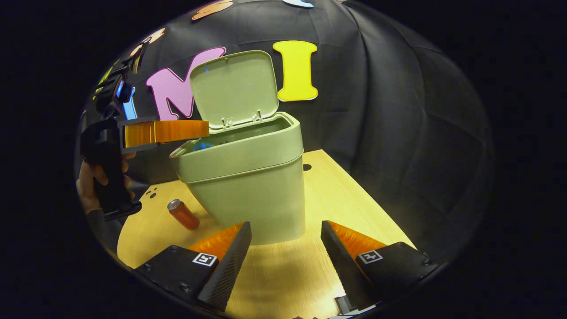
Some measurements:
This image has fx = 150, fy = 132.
Q: Can you tell how much farther the camera is from pixel (377, 154) than from pixel (390, 144)?
A: 83 mm
Q: How do pixel (277, 152) and pixel (273, 219) compare, which is closer to the camera?
A: Pixel (277, 152)
Q: Camera distance of pixel (252, 188)?
A: 186 mm
Q: What is the distance between the camera and pixel (386, 91)?
A: 388 mm
Q: In this picture, how far from the camera is pixel (197, 205)?
A: 462 mm
